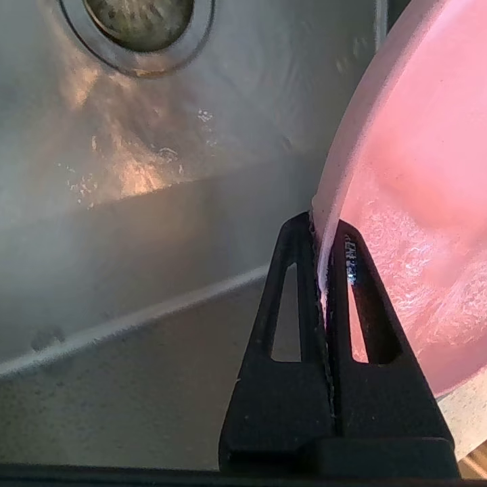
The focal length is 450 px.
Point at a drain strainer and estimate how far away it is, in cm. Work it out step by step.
Position in the image: (143, 34)
Opposite edges: (79, 38), (205, 38)
Span in pixels = 205 − 79 = 126 px
Physical span ≈ 9.9 cm
Depth = focal length × physical span ÷ span in pixels = 450 × 9.9 ÷ 126 = 35.4 cm
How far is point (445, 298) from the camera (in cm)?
19.9
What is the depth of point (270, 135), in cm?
43.5
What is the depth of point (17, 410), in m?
0.337
